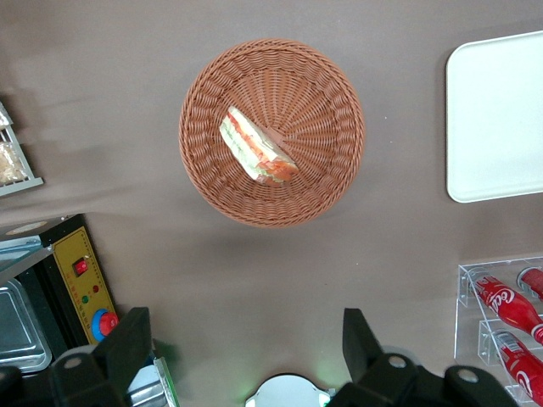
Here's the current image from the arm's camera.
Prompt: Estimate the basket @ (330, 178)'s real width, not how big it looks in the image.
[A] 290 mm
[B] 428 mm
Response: A

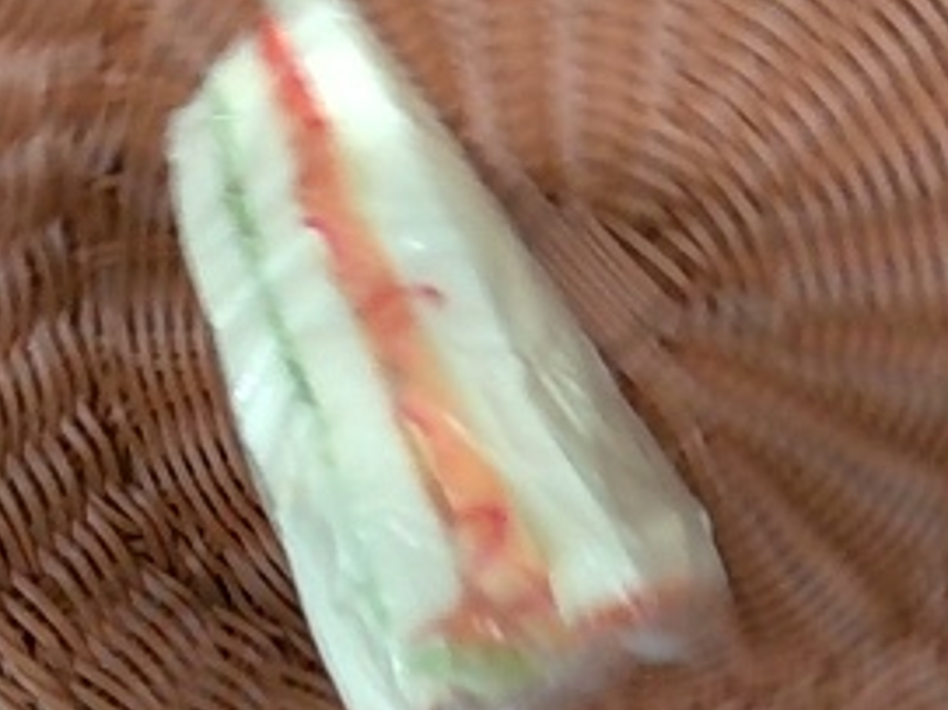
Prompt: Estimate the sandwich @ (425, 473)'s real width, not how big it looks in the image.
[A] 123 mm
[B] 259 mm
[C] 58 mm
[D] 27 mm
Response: C

